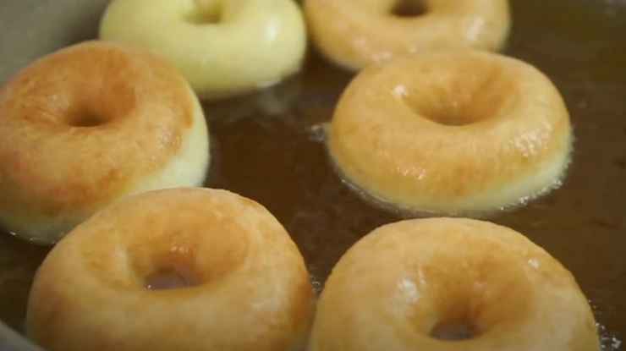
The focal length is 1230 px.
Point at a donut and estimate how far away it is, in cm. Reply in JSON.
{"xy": [452, 134], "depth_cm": 43.9}
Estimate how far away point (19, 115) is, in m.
0.438
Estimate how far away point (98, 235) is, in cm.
38.9
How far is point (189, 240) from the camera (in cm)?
39.4
